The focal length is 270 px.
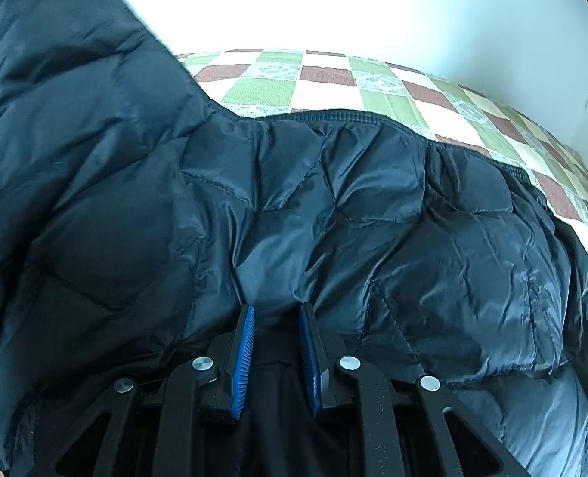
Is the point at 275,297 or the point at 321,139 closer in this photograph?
the point at 275,297

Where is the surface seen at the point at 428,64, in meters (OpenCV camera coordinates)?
(0.364, -0.463, 0.524)

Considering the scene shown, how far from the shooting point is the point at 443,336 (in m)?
0.111

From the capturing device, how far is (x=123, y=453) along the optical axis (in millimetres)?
37

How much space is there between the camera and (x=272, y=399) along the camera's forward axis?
0.084 m

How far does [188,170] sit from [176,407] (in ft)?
0.460

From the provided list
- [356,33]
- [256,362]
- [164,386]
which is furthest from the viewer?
[356,33]

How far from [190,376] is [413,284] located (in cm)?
11.1

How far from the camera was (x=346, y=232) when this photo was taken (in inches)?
5.79

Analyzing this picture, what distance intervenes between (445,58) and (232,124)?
2.222ft

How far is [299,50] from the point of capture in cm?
54.8

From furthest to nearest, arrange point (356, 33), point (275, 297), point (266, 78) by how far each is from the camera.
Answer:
point (356, 33), point (266, 78), point (275, 297)

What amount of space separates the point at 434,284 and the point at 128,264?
157mm

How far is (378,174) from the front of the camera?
0.165 meters

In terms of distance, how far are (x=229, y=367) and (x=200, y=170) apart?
122mm

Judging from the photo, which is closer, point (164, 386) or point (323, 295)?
point (164, 386)

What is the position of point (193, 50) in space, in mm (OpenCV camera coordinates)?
(-274, -546, 580)

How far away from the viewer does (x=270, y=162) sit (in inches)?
6.58

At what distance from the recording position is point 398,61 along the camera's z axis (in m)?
0.542

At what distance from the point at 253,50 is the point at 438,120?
0.486 m

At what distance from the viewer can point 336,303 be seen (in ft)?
0.405

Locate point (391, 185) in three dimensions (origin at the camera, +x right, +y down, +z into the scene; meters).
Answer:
(0.064, -0.035, 0.164)

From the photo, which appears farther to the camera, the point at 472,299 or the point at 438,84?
the point at 438,84
